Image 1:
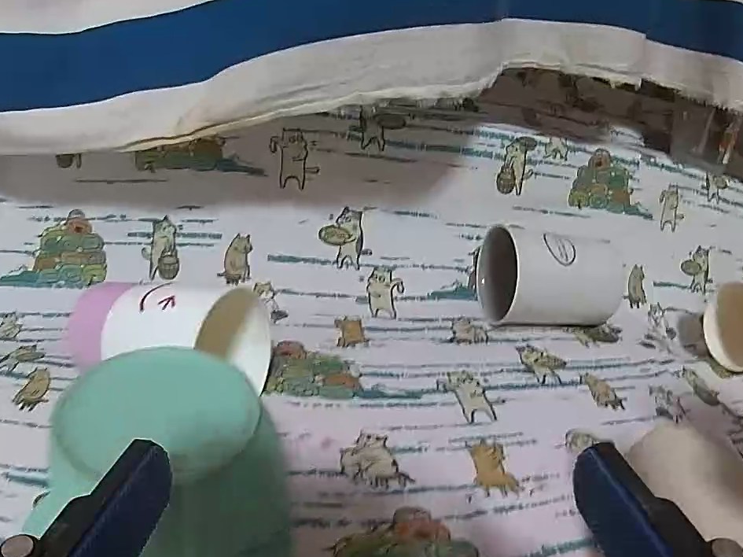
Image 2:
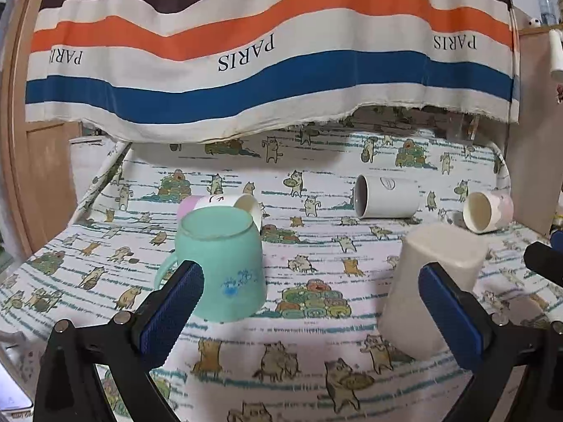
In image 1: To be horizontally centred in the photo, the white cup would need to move left.
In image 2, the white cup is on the right.
